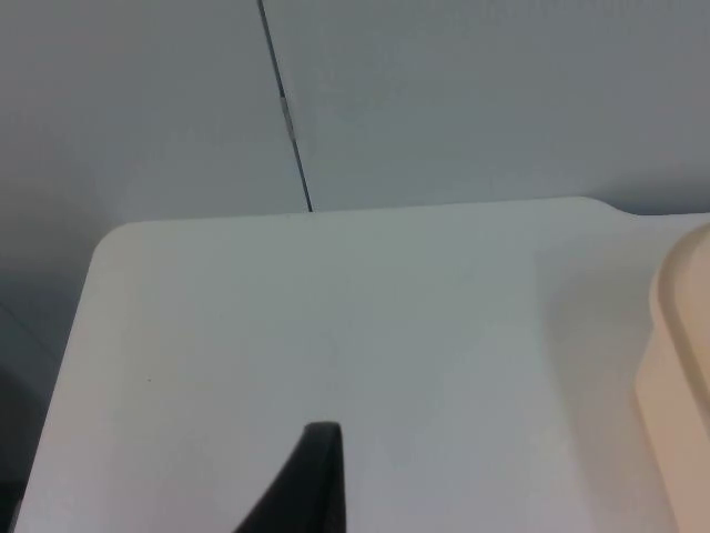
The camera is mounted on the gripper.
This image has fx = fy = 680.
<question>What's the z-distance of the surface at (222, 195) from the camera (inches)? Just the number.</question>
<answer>26.2</answer>
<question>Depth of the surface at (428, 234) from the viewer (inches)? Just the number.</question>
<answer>26.1</answer>
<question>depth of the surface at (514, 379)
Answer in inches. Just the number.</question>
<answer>22.1</answer>
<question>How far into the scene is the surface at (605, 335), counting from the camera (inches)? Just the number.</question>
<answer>22.8</answer>
